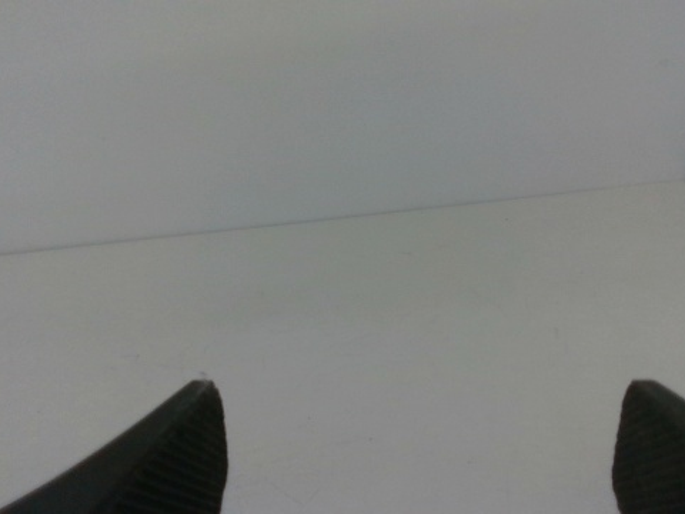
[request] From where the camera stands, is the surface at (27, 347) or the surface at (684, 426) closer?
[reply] surface at (684, 426)
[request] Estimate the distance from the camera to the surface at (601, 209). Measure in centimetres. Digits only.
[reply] 58
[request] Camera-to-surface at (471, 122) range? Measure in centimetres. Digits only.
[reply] 60
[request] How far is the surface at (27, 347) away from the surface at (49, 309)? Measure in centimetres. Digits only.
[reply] 6
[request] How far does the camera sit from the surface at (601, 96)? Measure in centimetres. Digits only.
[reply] 57
